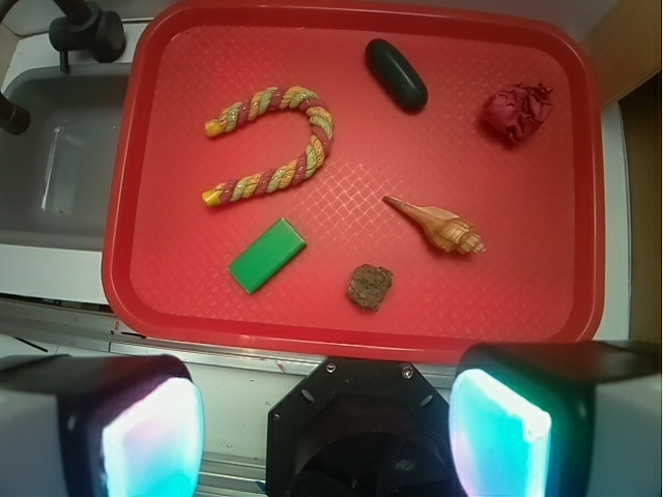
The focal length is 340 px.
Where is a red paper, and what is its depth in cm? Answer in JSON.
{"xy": [515, 111], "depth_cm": 26.4}
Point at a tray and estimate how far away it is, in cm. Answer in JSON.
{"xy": [342, 323], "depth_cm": 28.1}
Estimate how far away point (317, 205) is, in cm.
29.1
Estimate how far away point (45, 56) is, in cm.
34.0
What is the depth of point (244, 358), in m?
0.287
